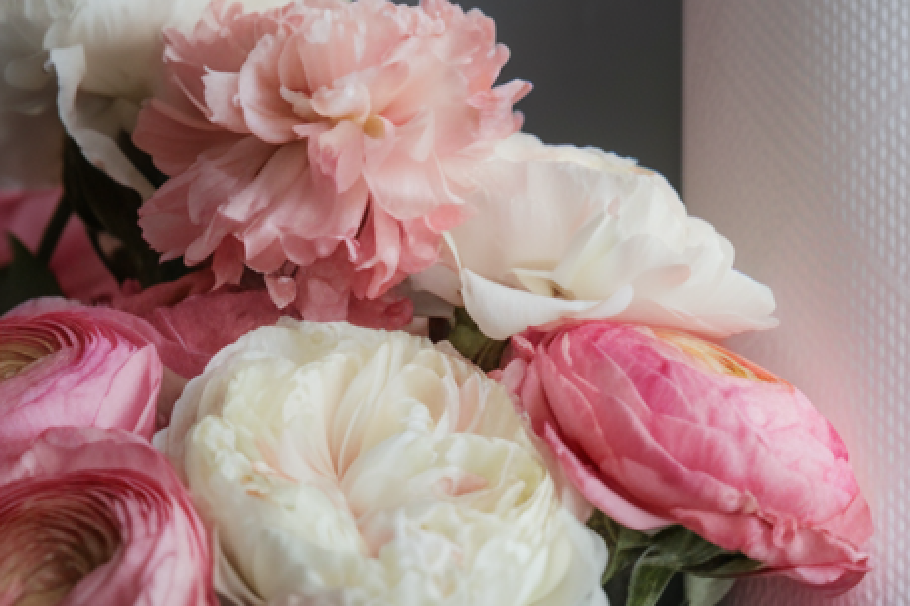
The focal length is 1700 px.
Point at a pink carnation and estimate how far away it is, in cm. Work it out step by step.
Location: (322, 144)
Edge pixels: (144, 209), (525, 86)
Span in the image = √((525 − 144)² + (209 − 86)²) = 400 px
Actual span ≈ 6.1 cm
Depth = focal length × actual span ÷ span in the image = 1700 × 6.1 ÷ 400 = 25.9 cm
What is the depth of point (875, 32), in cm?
30.5
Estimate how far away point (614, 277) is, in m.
0.263
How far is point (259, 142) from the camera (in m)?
0.263
